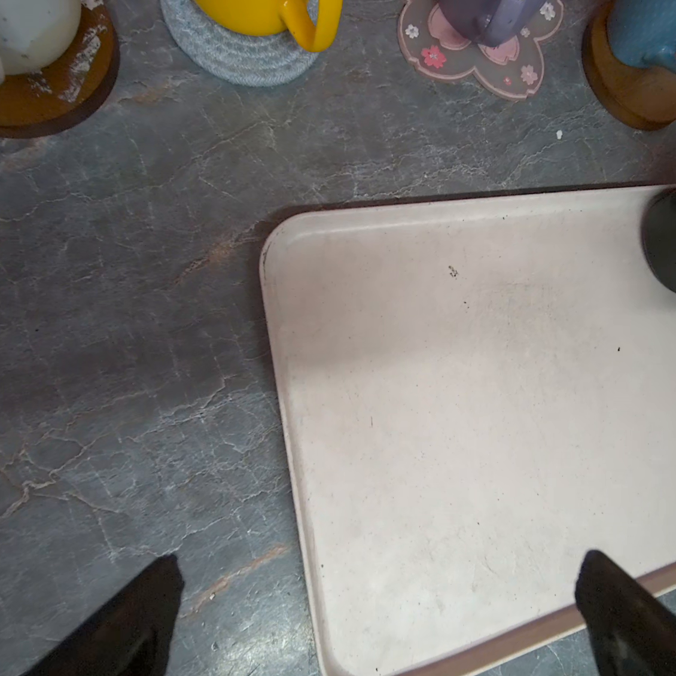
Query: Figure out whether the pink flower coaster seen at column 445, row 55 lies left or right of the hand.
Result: Confirmed: right.
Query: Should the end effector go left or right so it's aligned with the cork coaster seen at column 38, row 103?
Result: It's left for the cork coaster seen at column 38, row 103.
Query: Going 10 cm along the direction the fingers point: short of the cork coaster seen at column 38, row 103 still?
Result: Yes.
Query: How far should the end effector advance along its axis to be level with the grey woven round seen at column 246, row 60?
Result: About 24.6 cm, forward only.
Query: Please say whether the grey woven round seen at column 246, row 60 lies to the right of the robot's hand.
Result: No.
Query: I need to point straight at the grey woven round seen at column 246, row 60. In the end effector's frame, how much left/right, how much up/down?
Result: Move the gripper 8.5 cm to the left and 12.4 cm up.
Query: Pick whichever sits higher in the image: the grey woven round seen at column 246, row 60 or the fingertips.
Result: In the image, the grey woven round seen at column 246, row 60 appears higher than the fingertips.
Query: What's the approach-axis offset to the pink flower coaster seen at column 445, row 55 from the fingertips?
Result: About 29.9 cm.
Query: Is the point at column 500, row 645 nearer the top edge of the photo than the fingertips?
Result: No.
